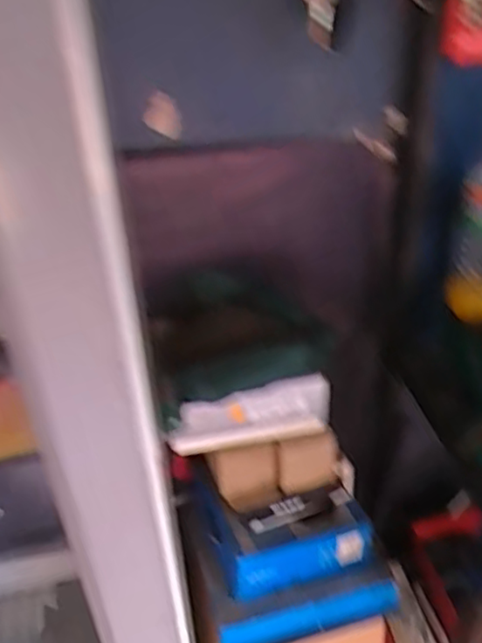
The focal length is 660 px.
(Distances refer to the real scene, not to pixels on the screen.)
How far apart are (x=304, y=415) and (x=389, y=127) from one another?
0.392 metres

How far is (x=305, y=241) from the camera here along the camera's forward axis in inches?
39.46

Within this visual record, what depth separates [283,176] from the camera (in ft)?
3.038

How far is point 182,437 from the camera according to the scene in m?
0.827

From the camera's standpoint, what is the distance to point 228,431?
32.86 inches

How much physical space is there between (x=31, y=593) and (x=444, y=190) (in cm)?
76.8

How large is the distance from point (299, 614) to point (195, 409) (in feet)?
1.212

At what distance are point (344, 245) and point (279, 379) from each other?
28.4 cm

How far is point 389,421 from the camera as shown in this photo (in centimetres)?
113.4

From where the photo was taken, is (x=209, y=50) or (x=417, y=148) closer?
(x=209, y=50)

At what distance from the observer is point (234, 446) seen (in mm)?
849

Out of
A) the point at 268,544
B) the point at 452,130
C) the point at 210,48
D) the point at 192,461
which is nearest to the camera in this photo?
the point at 210,48

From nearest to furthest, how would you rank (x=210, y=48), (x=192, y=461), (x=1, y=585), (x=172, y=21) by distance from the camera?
1. (x=1, y=585)
2. (x=172, y=21)
3. (x=210, y=48)
4. (x=192, y=461)

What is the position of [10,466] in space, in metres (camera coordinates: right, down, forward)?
(-0.160, 0.104, 0.481)

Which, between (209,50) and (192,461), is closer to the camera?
(209,50)

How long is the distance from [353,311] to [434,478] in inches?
14.00

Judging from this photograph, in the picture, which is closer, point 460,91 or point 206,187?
point 460,91

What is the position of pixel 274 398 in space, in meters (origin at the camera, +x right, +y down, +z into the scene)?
(0.044, 0.099, 0.824)

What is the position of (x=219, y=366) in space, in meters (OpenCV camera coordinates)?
(-0.024, 0.057, 0.813)

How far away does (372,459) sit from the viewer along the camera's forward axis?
1.165 meters

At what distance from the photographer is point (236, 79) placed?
837mm

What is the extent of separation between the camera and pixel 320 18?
73.6 centimetres

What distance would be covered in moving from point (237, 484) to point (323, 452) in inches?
4.84
